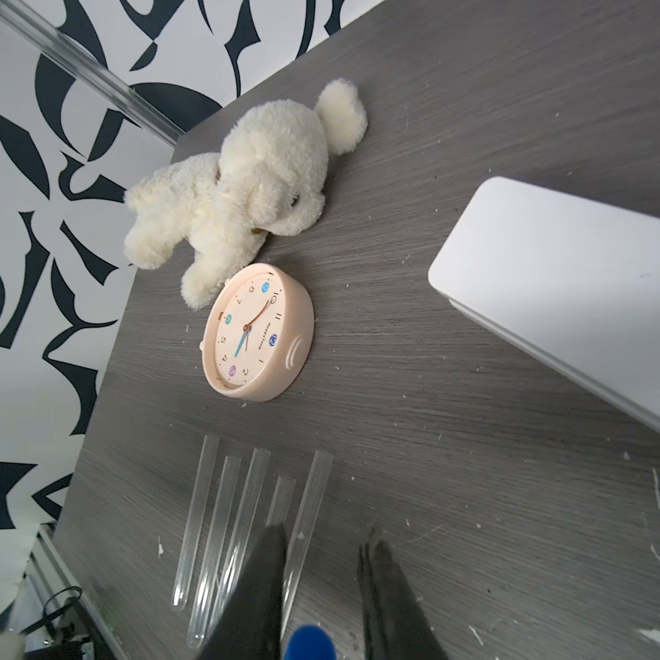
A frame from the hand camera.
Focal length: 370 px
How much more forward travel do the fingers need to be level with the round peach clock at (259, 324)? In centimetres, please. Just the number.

24.2

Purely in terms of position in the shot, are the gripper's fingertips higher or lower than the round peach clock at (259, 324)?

Lower

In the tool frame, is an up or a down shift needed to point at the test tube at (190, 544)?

down

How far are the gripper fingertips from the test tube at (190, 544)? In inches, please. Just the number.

13.1

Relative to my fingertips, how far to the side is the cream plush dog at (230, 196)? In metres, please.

left: 0.090

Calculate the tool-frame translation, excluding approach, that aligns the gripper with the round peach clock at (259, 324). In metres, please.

left: 0.071, down: 0.056

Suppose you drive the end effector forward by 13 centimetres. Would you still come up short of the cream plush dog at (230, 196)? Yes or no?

Yes

